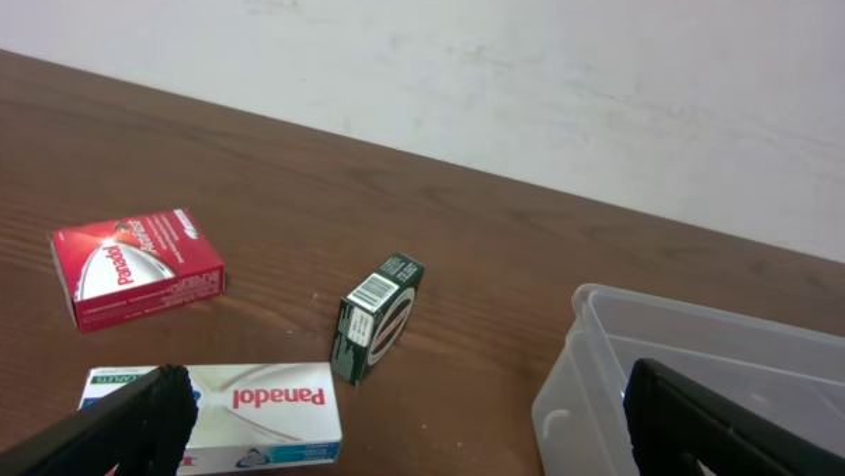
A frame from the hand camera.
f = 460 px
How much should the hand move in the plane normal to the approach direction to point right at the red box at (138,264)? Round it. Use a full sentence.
To line the gripper up with the red box at (138,264) in its own frame, it should move 0.17 metres left and 0.08 metres down.
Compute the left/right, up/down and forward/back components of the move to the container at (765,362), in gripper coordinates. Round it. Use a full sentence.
The fingertips will meet the container at (765,362) after a gripper-frame move of 0.23 metres right, 0.13 metres down and 0.15 metres forward.
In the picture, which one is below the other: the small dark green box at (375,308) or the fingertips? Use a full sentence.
In the picture, the fingertips are below the small dark green box at (375,308).
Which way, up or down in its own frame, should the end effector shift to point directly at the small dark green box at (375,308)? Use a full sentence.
To aim directly at the small dark green box at (375,308), the end effector must shift, in its own frame, down.
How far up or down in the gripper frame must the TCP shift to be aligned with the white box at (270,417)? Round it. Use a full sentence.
Measured in the wrist cam image, the white box at (270,417)'s vertical distance from the end effector's aim line is 0.12 metres down.
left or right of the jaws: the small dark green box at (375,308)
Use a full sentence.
Relative to the end effector, the small dark green box at (375,308) falls on the left.
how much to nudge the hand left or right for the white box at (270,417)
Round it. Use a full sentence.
In the left-right direction, the white box at (270,417) is displaced from the claw by 0.06 metres left.
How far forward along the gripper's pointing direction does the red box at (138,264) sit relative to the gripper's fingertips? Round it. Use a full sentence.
Along the gripper's pointing direction, the red box at (138,264) lies ahead of the fingertips by 0.18 metres.
